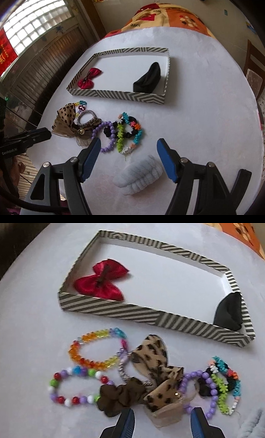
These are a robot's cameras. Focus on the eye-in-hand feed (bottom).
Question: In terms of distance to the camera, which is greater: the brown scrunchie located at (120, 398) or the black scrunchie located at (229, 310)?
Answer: the black scrunchie

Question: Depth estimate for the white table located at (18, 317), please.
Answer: 0.236 metres

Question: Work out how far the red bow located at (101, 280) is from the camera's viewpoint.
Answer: 0.278 metres

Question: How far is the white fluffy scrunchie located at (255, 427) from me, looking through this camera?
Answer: 0.169 metres

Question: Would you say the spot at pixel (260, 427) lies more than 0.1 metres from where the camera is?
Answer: yes

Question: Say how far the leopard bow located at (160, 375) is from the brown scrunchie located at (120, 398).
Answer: 0.054 metres

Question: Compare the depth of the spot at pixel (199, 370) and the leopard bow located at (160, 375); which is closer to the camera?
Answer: the leopard bow located at (160, 375)

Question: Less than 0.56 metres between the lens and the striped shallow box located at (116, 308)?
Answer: yes

